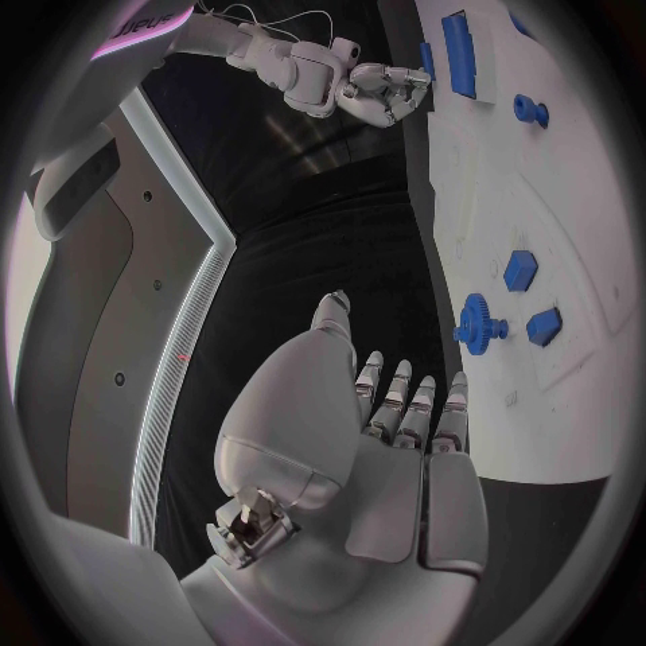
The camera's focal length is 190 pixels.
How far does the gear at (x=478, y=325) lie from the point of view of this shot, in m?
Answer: 0.16 meters
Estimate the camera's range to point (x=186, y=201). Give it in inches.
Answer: 42 inches
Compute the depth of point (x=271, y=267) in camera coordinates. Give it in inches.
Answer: 44 inches
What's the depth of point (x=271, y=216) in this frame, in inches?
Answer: 56 inches
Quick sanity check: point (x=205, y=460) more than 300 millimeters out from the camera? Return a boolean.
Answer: true
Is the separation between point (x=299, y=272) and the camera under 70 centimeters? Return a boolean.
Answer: false
